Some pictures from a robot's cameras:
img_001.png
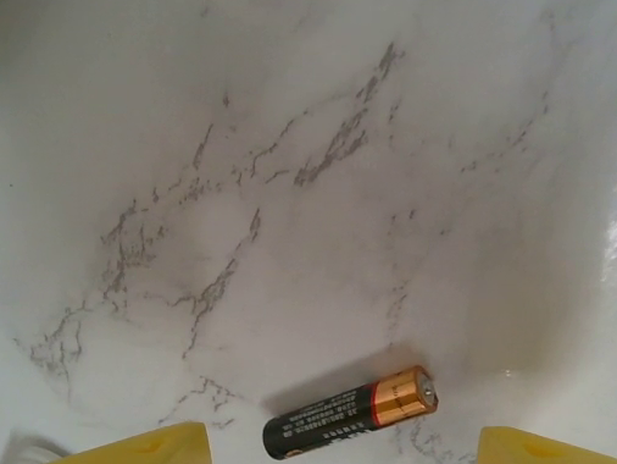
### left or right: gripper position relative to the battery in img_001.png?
left

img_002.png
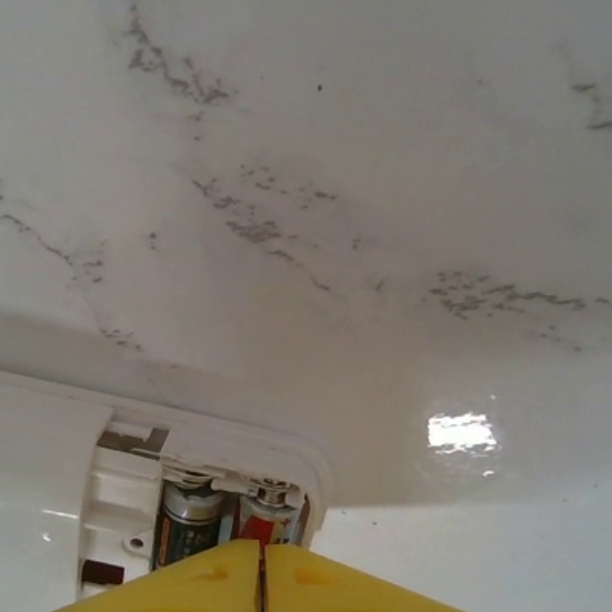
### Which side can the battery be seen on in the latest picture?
left

